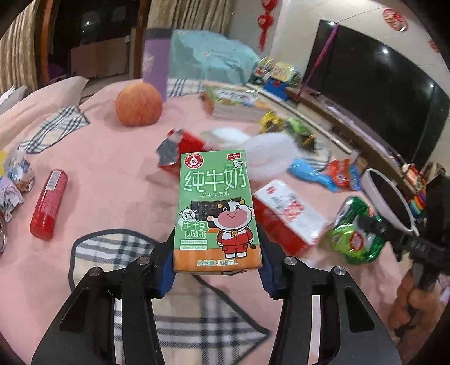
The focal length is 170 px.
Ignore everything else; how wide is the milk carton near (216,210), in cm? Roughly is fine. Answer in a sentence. Width-wise, the milk carton near (216,210) comes in at 5 cm.
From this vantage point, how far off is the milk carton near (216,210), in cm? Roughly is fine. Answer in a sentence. The distance between the lens and the milk carton near (216,210) is 10 cm.
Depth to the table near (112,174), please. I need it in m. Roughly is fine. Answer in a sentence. The table near (112,174) has a depth from the camera of 0.20 m.
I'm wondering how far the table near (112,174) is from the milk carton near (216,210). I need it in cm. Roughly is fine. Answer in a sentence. The distance separating the milk carton near (216,210) and the table near (112,174) is roughly 17 cm.
